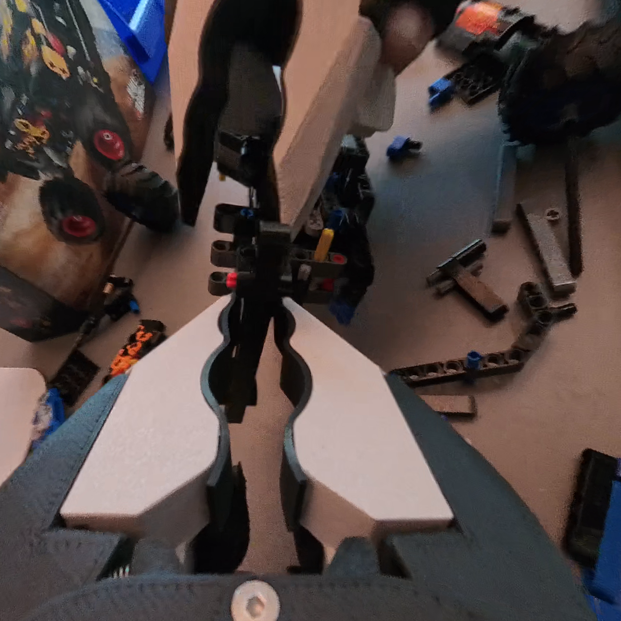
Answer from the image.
camera range to the surface at column 119, row 89: 32.7 centimeters
the grey table seen at column 446, row 188 vs the half-built black brick chassis seen at column 276, row 258 nearer: the half-built black brick chassis
estimated depth of the surface at column 285, row 357: 10.4 centimeters
estimated 3D distance, the grey table seen at column 446, row 188 to the half-built black brick chassis seen at column 276, row 258: 16.5 centimeters
estimated depth of the surface at column 461, row 129: 26.0 centimeters
